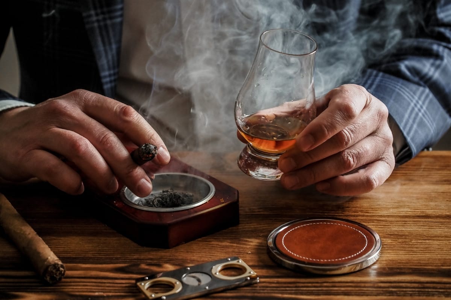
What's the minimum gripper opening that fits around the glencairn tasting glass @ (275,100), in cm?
around 6.4 cm
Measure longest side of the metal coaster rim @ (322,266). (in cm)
around 8.4 cm
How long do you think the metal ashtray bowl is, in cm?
around 8.1 cm
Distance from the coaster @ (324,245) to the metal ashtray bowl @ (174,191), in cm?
around 15.1 cm
